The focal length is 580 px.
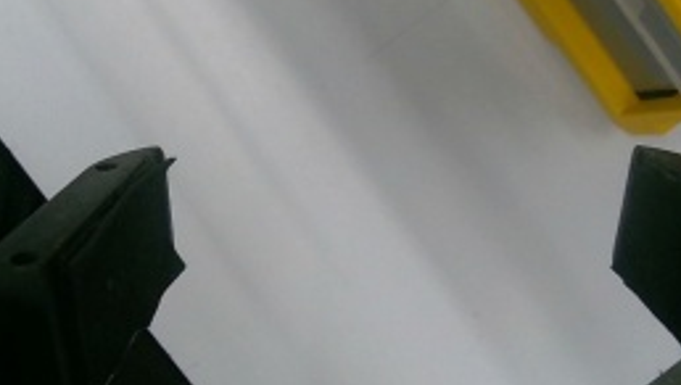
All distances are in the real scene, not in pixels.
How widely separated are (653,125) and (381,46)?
165 mm

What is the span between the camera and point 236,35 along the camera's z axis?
0.353 metres

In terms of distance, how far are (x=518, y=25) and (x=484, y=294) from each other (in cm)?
17.4

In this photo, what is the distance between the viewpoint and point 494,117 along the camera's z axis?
1.193 feet

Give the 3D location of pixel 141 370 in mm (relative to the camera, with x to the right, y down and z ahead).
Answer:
(-140, 124, 410)

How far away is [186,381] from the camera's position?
16.59 inches

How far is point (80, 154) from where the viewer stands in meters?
0.358

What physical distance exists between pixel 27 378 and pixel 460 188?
1.052ft

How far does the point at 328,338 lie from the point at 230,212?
103 mm

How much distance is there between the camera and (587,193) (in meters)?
0.370

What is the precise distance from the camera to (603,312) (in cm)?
37.9

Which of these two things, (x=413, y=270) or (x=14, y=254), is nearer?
(x=14, y=254)

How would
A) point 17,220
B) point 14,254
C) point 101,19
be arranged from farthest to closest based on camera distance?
point 17,220
point 101,19
point 14,254

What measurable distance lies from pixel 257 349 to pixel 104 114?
0.177 meters

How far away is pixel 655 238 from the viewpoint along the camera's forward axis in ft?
0.300

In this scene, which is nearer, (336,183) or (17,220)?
(336,183)

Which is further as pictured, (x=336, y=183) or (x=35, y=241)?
(x=336, y=183)

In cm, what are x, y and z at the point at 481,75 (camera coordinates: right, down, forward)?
(9.0, -7.5, 36.0)

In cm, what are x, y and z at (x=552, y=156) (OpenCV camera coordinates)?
(13.7, -2.3, 36.7)

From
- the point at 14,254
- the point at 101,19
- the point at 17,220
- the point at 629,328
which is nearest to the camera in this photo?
the point at 14,254

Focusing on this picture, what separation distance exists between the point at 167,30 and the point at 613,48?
266 mm

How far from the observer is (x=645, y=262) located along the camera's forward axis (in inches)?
3.72

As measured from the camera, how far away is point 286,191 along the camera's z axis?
1.197 feet
